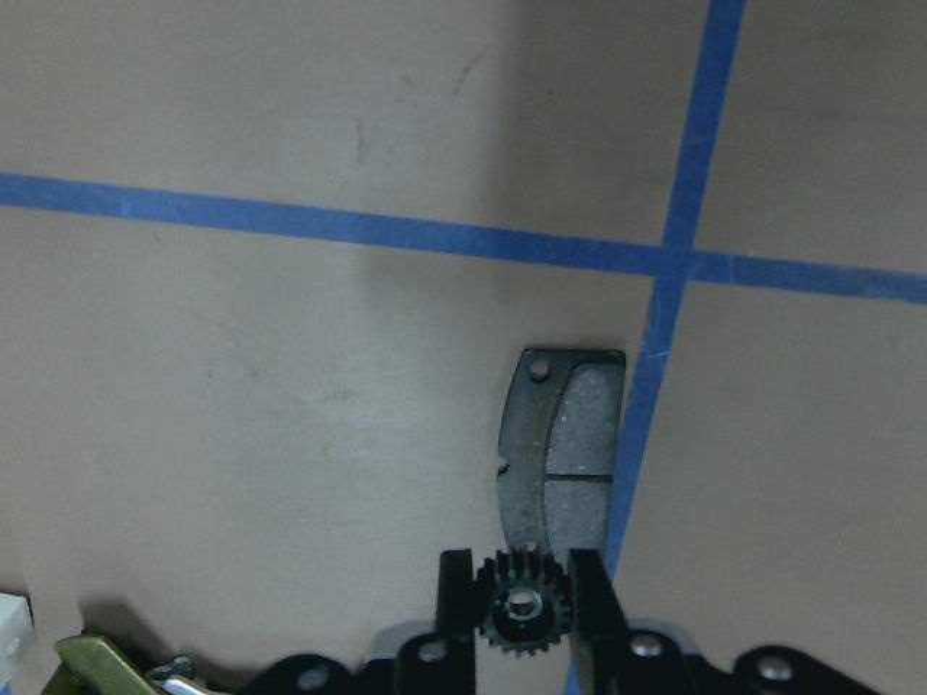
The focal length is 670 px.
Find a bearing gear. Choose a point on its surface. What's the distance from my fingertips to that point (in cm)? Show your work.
Where the fingertips would meet: pixel (519, 591), depth: about 16.0 cm
Bearing gear: pixel (523, 585), depth: about 14.1 cm
Forward = object depth - fingertip depth = 14.1 - 16.0 = -1.9 cm
Right of the fingertips: about -0.1 cm
Down from the fingertips: about -0.8 cm
Distance = sqrt(forward^2 + right^2 + down^2) = sqrt((-1.9)^2 + (-0.1)^2 + (-0.8)^2) = 2.1 cm
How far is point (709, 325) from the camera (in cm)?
22.3
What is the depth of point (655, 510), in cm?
25.1
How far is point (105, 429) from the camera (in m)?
0.236
